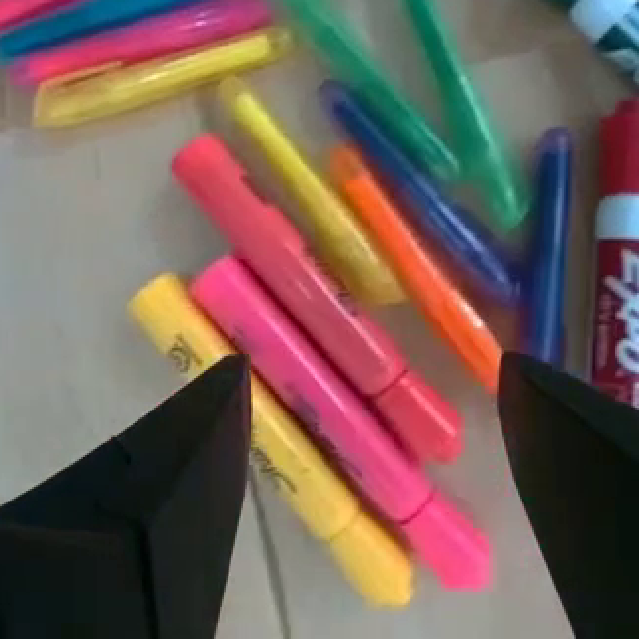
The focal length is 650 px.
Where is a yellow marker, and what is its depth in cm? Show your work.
Pixel: (345, 246)
Opposite edges: (227, 77), (385, 303)
Span in the image = sqrt((385 - 227)^2 + (303 - 77)^2) = 276 px
Real span ≈ 8.7 cm
Distance = focal length * real span / span in the image = 650 * 8.7 / 276 = 20.5 cm
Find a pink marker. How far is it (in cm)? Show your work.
Pixel: (446, 541)
Opposite edges: (208, 270), (485, 585)
Span in the image = sqrt((485 - 208)^2 + (585 - 270)^2) = 419 px
Real span ≈ 12.2 cm
Distance = focal length * real span / span in the image = 650 * 12.2 / 419 = 18.9 cm
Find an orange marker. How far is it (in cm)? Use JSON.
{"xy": [446, 309], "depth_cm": 19.0}
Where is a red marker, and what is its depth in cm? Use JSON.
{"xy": [636, 127], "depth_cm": 18.2}
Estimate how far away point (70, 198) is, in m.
0.213
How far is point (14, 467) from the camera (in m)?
0.213
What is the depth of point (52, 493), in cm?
6.2
